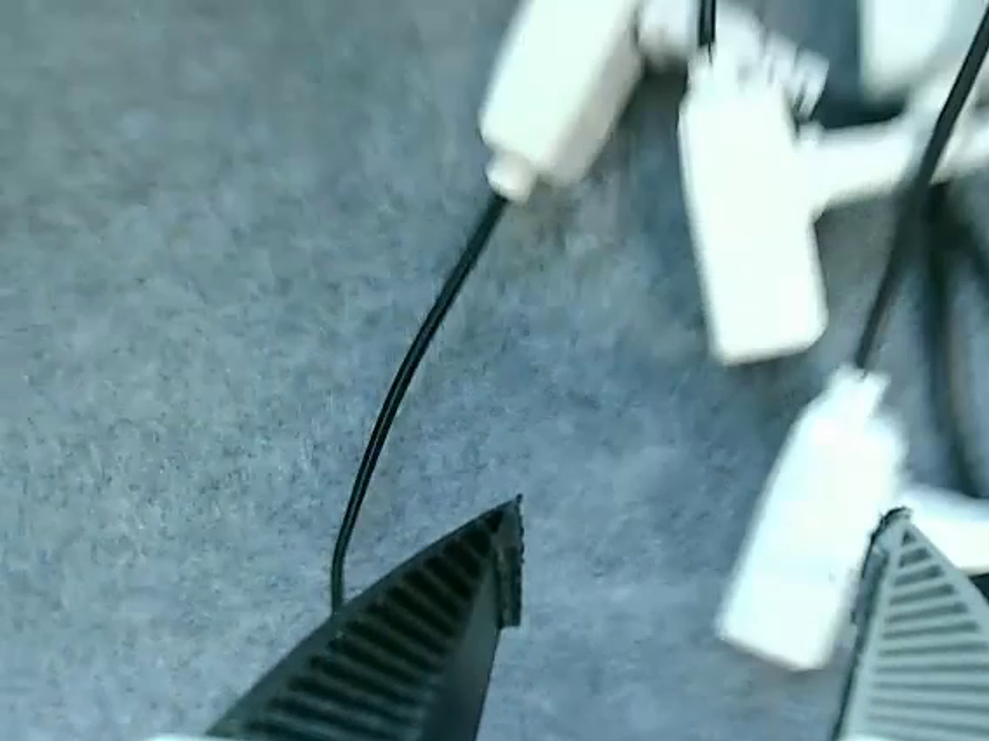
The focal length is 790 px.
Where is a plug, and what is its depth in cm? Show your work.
Position in the image: (566, 77)
Opposite edges: (486, 100), (625, 100)
Size in the image = 625 - 486 = 139 px
Real size: about 3.2 cm
Distance = focal length * real size / size in the image = 790 * 3.2 / 139 = 18.2 cm
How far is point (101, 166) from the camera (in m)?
0.292
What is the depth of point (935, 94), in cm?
15.4
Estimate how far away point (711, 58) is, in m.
0.168
